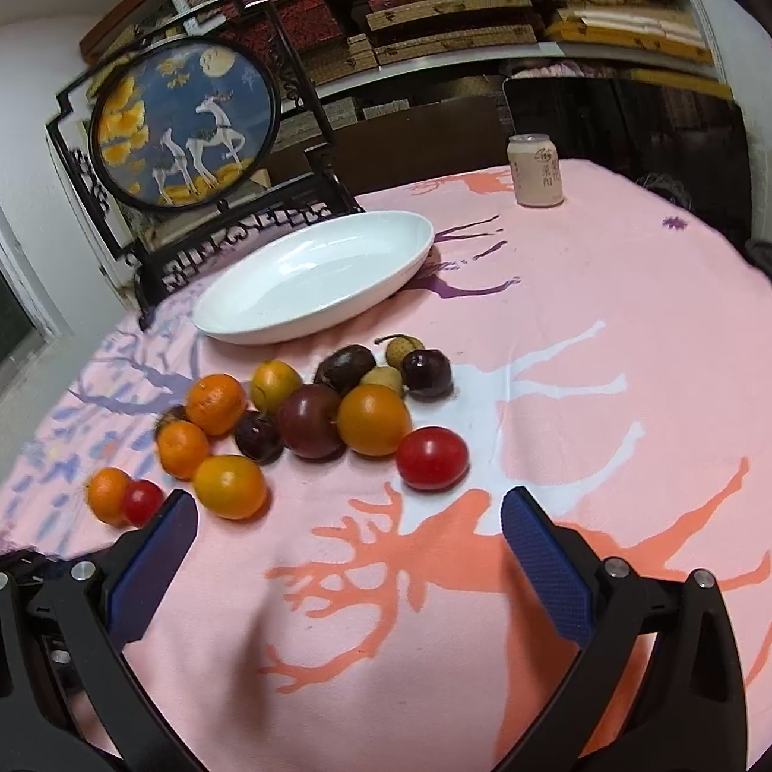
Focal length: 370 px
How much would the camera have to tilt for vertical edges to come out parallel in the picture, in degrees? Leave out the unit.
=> 41
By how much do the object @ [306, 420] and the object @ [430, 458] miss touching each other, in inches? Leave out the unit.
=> 1.5
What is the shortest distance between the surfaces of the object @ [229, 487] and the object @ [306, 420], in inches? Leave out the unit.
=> 0.8
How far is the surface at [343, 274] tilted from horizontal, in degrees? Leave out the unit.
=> 2
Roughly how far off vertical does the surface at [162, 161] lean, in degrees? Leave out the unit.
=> 1
